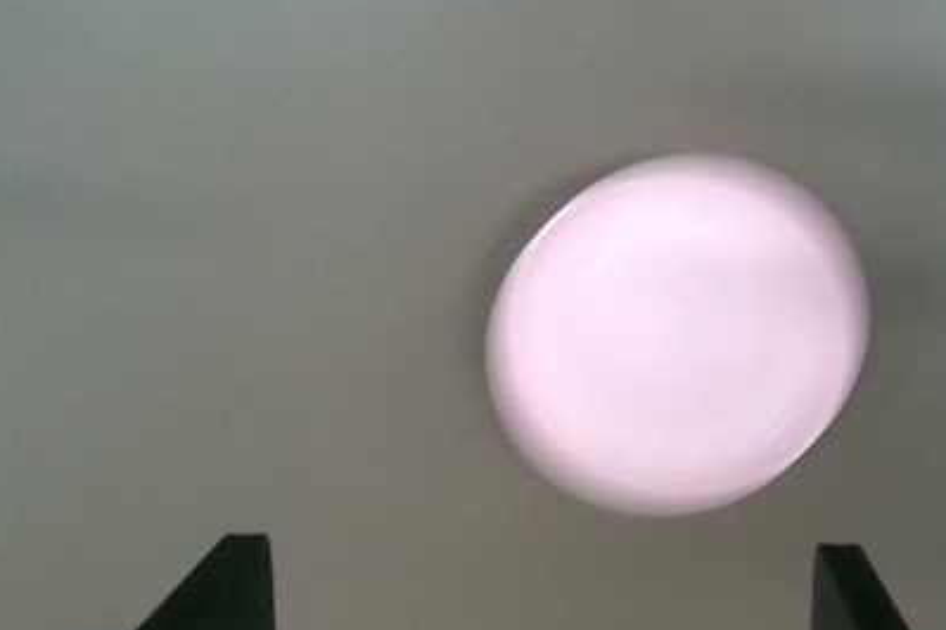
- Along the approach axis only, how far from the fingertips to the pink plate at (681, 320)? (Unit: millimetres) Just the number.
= 352
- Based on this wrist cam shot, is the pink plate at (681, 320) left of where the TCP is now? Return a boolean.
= False
